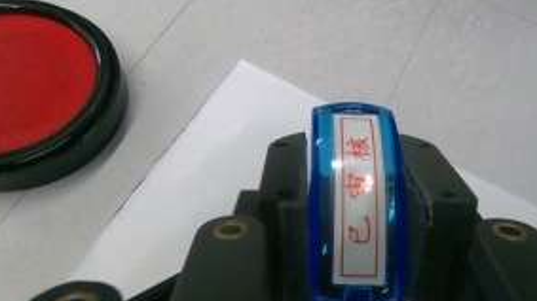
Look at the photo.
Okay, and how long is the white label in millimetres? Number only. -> 42
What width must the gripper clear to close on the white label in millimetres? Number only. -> 11
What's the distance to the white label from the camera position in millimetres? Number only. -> 94
